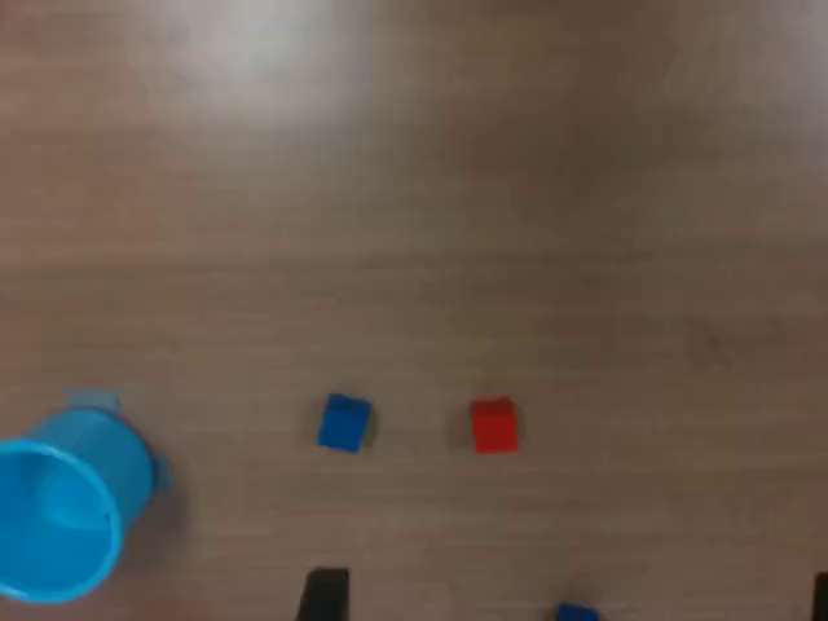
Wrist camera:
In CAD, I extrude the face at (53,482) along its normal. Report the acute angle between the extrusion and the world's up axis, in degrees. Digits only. 3
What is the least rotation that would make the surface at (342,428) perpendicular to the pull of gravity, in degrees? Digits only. 14
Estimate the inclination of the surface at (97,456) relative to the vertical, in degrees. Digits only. 9
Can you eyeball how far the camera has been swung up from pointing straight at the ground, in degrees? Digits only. 14
